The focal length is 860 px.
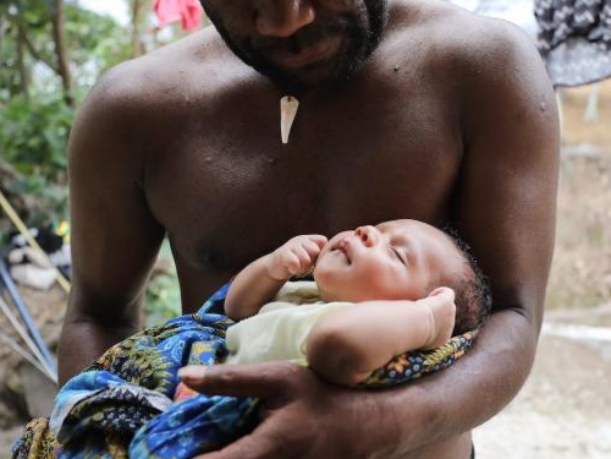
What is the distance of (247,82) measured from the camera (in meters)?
1.52

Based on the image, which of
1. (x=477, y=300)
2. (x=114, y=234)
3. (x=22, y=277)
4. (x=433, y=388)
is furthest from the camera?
(x=22, y=277)

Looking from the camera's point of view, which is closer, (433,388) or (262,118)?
(433,388)

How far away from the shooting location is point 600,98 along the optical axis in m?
15.6

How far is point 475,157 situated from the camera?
1378 millimetres

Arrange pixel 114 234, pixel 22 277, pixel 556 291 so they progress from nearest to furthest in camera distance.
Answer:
pixel 114 234 < pixel 22 277 < pixel 556 291

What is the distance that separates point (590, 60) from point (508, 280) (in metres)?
4.50

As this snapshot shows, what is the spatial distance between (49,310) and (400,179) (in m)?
3.86

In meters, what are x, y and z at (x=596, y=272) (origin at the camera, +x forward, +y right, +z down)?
(8.60, 3.01, 0.44)

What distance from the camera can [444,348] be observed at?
1.18 m

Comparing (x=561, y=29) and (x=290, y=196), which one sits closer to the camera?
(x=290, y=196)

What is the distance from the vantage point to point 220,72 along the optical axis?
1.55 m

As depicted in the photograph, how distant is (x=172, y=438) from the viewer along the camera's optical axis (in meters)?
1.07

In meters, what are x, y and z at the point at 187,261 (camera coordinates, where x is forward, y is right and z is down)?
(1.58, -0.21, 0.06)

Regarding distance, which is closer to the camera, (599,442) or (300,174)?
(300,174)

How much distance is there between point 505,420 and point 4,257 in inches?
127

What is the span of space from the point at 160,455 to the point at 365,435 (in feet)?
0.81

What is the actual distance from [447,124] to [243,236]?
399 millimetres

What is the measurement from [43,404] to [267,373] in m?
4.18

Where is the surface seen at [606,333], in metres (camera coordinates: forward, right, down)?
(6.63, 2.40, 0.83)

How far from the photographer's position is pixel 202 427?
1.07 metres

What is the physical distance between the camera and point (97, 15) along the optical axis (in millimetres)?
7516

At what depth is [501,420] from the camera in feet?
18.1
